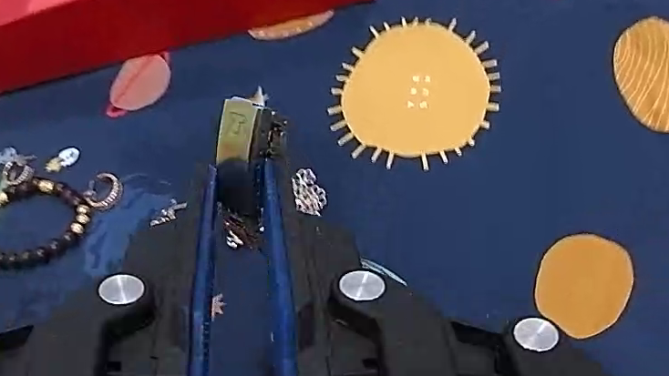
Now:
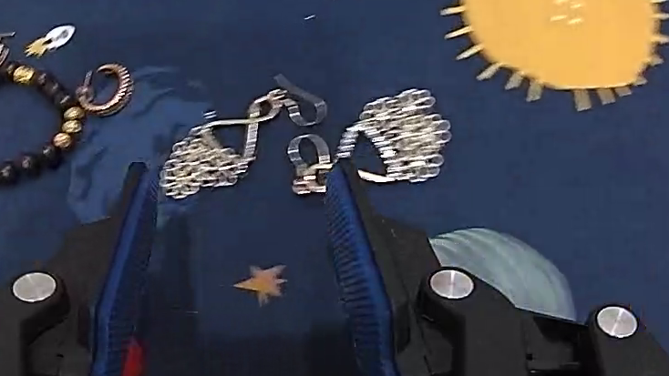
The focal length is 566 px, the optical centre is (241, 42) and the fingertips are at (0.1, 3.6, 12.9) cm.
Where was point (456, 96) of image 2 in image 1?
[336, 171]
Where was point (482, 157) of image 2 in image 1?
[352, 211]
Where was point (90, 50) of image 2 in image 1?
[91, 165]
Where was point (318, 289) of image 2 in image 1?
[247, 307]
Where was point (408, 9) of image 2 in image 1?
[303, 114]
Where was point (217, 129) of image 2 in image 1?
[178, 211]
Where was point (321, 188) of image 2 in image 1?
[246, 241]
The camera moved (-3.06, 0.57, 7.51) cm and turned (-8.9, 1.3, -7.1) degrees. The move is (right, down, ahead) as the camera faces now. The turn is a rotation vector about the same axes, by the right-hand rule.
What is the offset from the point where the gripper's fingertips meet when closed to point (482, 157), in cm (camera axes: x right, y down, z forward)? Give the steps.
Match in image 1: (352, 211)
Lens distortion: too large to triangulate
Estimated depth ~ 13.0 cm
Right of the camera ~ 6.0 cm
Down from the camera ~ 2.9 cm
Offset = (right, down, depth) - fingertips = (6.0, 2.9, 13.0) - (0.1, 3.6, 12.9) = (5.9, -0.7, 0.1) cm
Would closing now pinch that exact spot? no
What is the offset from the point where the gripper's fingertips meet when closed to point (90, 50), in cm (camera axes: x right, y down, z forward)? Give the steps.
Match in image 1: (91, 165)
Lens distortion: too large to triangulate
Estimated depth ~ 18.9 cm
Right of the camera ~ -5.2 cm
Down from the camera ~ 0.3 cm
Offset = (right, down, depth) - fingertips = (-5.2, 0.3, 18.9) - (0.1, 3.6, 12.9) = (-5.3, -3.3, 6.0) cm
Would closing now pinch that exact spot? no
